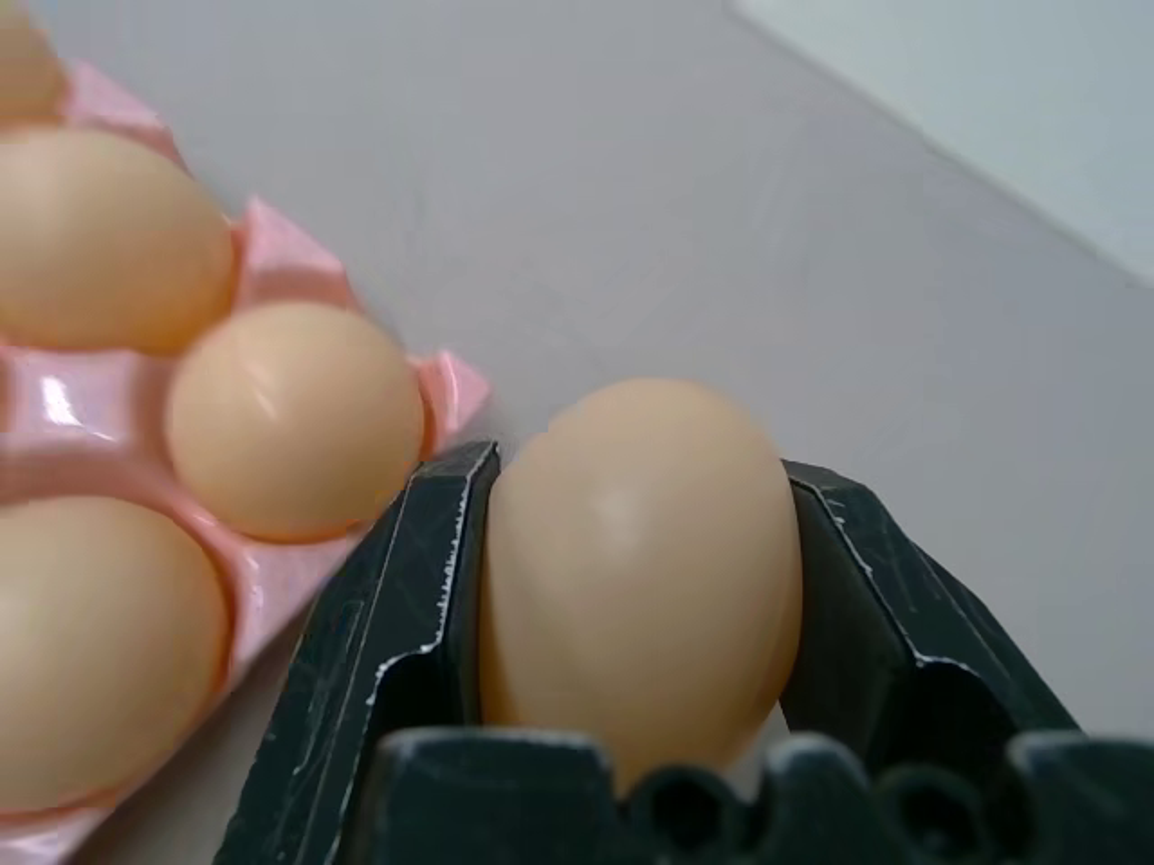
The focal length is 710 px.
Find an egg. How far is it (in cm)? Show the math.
Location: (114, 611)
Edges: (114, 500), (114, 788)
Span in pixels = 788 − 500 = 288 px
True span ≈ 3.6 cm
Depth = focal length × true span / span in pixels = 710 × 3.6 / 288 = 8.9 cm
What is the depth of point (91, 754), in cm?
8.6
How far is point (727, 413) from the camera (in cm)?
8.3
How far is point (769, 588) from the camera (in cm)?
7.2
